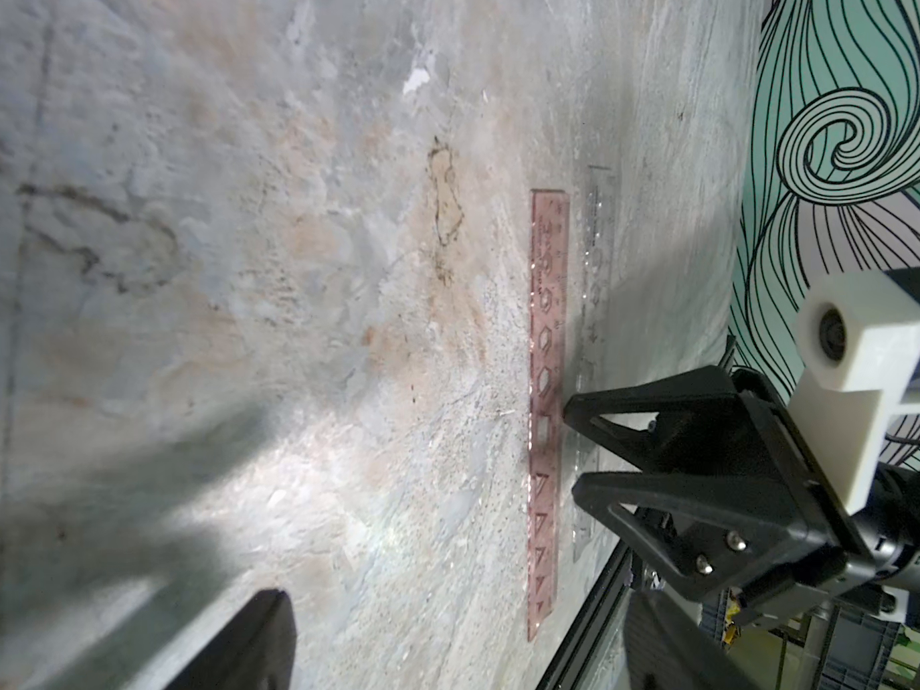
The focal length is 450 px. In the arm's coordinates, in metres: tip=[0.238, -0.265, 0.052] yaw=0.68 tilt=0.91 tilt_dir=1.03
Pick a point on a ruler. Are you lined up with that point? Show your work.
Ruler: pixel (550, 203)
Where the gripper would land if lowered vertically: (330, 532)
Offset right in the image ≈ 0.113 m
Offset up in the image ≈ 0.092 m
Image right, in the arm's axes = (cos(yaw), sin(yaw)) = (cos(0.68), sin(0.68)) = (0.778, 0.629)
Image up, in the arm's axes = (-sin(yaw), cos(yaw)) = (-0.629, 0.778)
Move = offset right * image right + offset up * image up = 0.113 * (0.778, 0.629) + 0.092 * (-0.629, 0.778) = (0.030, 0.143) m
New position = tip + move = (0.238, -0.265) + (0.030, 0.143) = (0.268, -0.122) m
Distance to move = sqrt(0.030^2 + 0.143^2) = 0.146 m
Lined up (within 0.02 m)? 0.146 >= 0.02, so no
